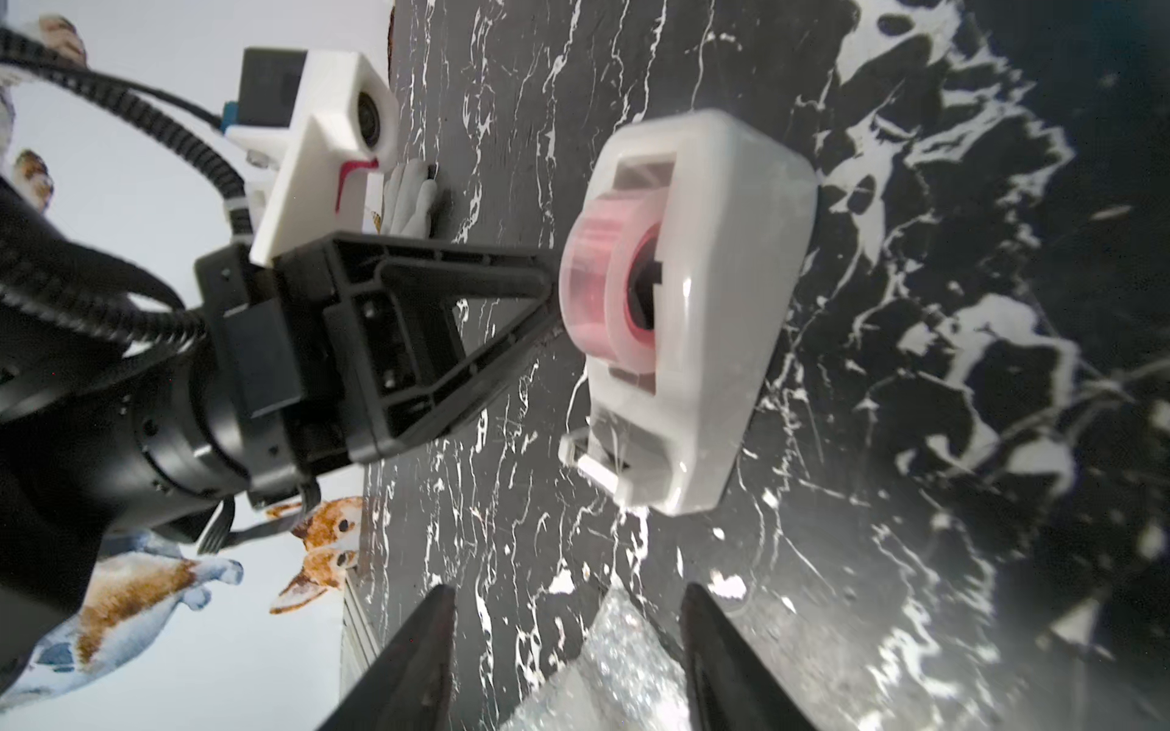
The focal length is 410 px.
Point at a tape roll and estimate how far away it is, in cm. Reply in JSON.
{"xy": [619, 222], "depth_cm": 11.4}
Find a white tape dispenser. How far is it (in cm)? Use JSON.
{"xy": [692, 229], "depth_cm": 10.8}
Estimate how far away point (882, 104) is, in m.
0.12
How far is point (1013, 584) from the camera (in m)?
0.10
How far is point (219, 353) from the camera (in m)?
0.11
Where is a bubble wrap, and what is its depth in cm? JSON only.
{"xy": [623, 686], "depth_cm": 18.2}
